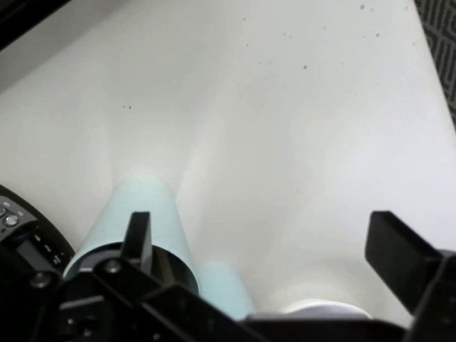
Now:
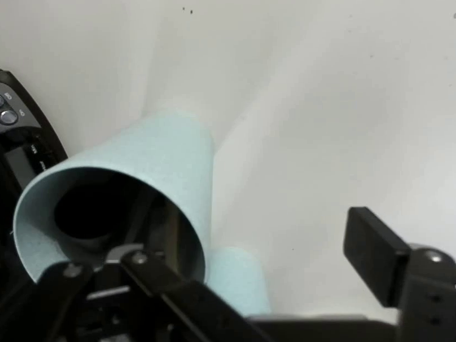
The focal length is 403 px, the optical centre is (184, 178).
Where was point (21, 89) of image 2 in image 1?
[14, 196]
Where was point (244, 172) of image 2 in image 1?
[201, 205]
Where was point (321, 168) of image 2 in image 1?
[254, 185]
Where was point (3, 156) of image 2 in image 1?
[15, 251]
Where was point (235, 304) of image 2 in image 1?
[222, 307]
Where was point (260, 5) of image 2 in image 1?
[176, 89]
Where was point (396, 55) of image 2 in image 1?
[276, 98]
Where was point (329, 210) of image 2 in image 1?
[269, 212]
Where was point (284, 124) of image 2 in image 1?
[218, 163]
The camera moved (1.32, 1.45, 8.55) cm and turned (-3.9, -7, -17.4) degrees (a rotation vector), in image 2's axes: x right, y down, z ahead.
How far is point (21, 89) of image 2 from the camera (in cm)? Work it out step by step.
In image 1: (14, 196)
Lens distortion: small
Without the rotation = (14, 196) rotated by (3.9, 7, 17.4) degrees = (75, 126)
Parallax in x = 75 − 21 = 54 px
Pixels from centre = 75 − 184 = -109 px
Depth = (focal length × move right − pixels from centre × move ahead) / parallax = (403 × 1.32 − (-109) × 8.55) / 54 = (531.96 − (-931.95)) / 54 = 1463.91 / 54 = 27.1 cm
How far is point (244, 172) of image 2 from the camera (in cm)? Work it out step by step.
In image 1: (201, 205)
Lens distortion: small
Without the rotation = (201, 205) rotated by (3.9, 7, 17.4) degrees = (245, 189)
Parallax in y = 189 − 172 = 17 px
Pixels from centre = 189 − 178 = 11 px
Depth = (focal length × move down − pixels from centre × move ahead) / parallax = (403 × 1.45 − 11 × 8.55) / 17 = (584.35 − 94.05) / 17 = 490.3 / 17 = 28.8 cm
